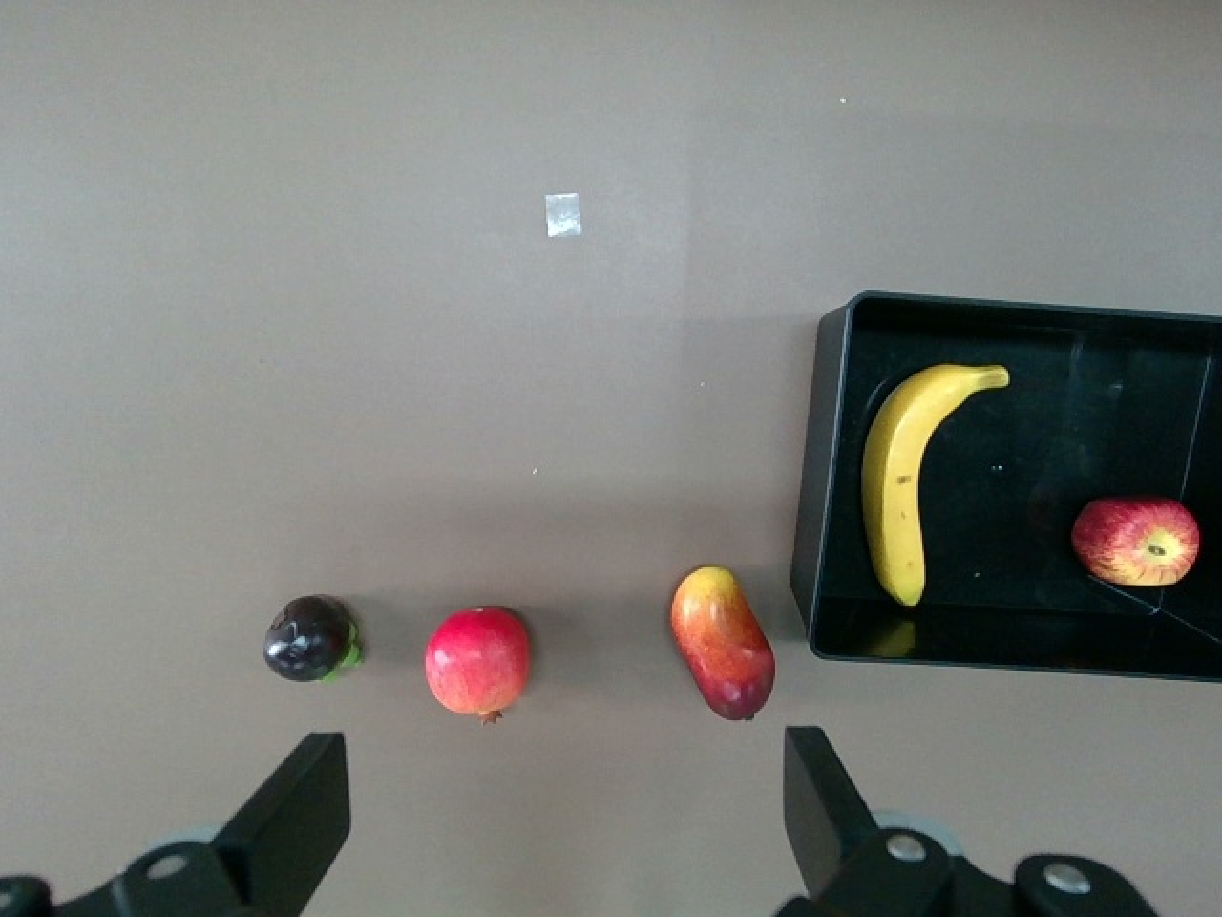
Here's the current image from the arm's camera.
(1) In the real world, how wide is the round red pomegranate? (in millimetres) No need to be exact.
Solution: 73
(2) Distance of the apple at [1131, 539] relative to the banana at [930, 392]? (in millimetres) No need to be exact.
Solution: 176
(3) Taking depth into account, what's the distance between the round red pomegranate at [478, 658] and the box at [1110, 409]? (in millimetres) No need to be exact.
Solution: 512
